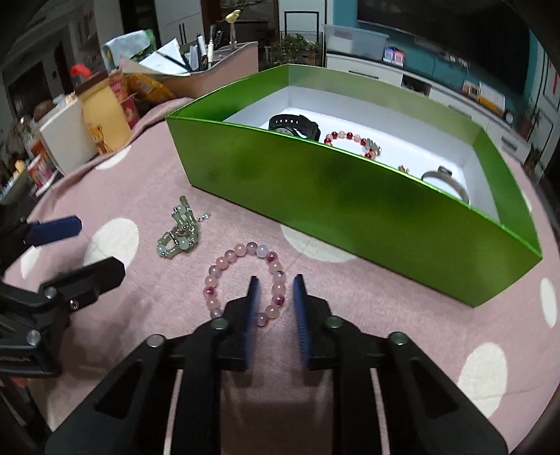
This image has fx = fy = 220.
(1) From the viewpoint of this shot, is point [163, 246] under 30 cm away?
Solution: Yes.
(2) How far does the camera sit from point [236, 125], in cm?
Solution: ~10.9 cm.
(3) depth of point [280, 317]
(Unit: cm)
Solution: ~11.8 cm.
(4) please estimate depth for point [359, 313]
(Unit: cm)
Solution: ~11.6 cm.
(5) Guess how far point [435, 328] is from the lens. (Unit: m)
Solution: ~0.102 m.
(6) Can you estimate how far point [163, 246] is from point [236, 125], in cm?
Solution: ~10.2 cm.
